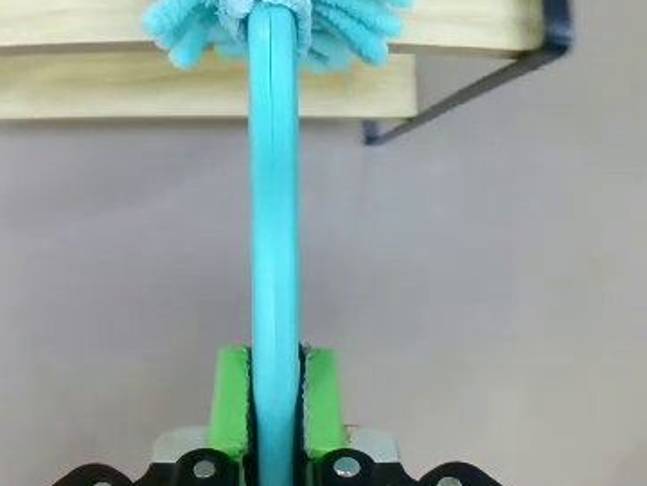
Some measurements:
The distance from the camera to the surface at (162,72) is 365 millimetres.
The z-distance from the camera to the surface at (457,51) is 204 millimetres.
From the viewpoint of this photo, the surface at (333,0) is 142 millimetres away.
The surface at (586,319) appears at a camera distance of 573 millimetres.
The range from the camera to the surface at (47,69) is 358 millimetres.
